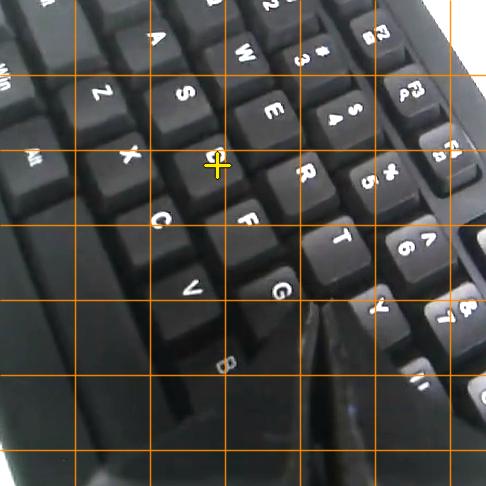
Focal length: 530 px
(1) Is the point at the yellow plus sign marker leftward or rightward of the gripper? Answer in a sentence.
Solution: From the hand's current position, the point at the yellow plus sign marker is to the left.
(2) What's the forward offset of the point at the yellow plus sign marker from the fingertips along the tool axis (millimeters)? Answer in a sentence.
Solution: Looking down the gripper's axis, the fingertips are behind the point at the yellow plus sign marker by 29 mm.
